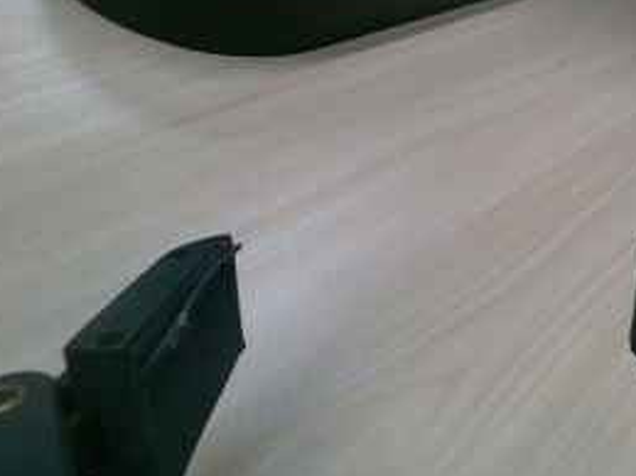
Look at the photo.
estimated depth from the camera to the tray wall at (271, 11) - 19.4 cm
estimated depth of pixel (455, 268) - 17.8 cm
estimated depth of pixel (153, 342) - 7.0 cm
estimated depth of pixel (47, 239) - 15.6 cm
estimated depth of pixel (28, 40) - 19.1 cm
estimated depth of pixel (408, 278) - 17.2 cm
